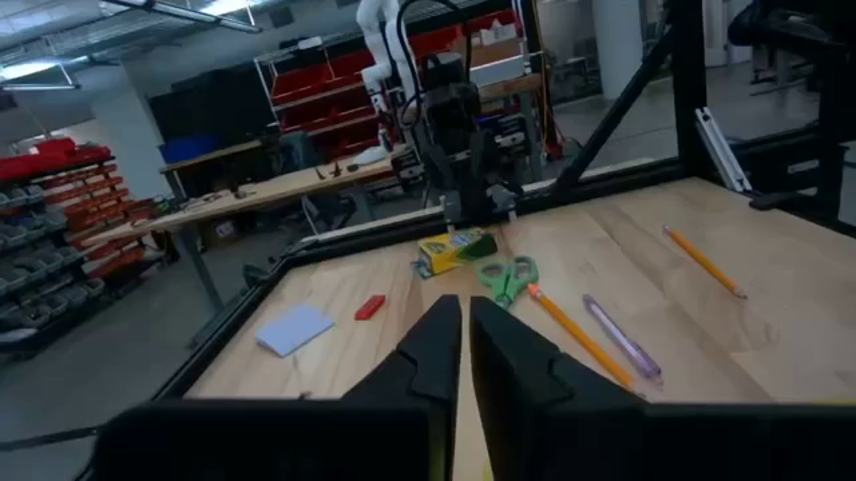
1. From the camera's view, which side of the gripper, left or right, is opposite the side the pale purple pen at (646,366) is on?
Left
2. To slide the pale purple pen at (646,366) toward the centre of the photo, which side of it should I push, right or left?
Right
